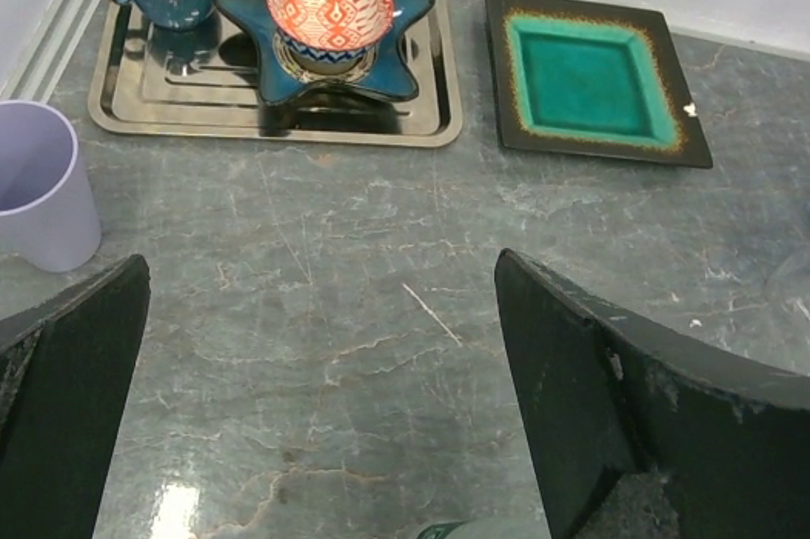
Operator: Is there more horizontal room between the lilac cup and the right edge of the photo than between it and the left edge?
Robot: yes
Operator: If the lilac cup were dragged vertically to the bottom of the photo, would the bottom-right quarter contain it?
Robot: no
